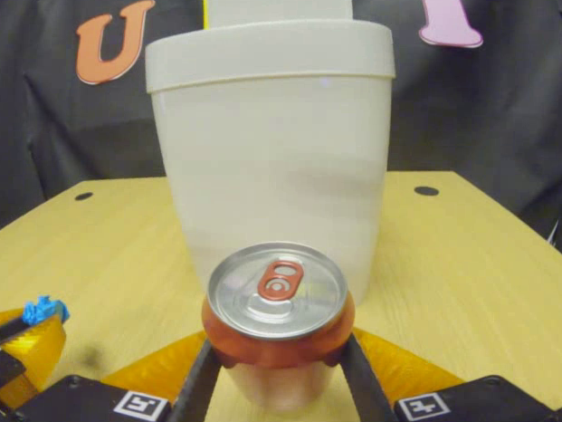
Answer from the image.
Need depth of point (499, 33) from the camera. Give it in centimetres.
around 42.8 centimetres
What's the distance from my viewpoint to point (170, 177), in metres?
around 0.226 metres
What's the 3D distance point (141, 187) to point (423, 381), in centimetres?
around 75.1 centimetres
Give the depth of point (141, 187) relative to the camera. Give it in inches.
around 27.1 inches
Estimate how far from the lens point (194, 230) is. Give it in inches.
around 9.6 inches
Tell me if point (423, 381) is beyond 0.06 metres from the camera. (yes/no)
yes
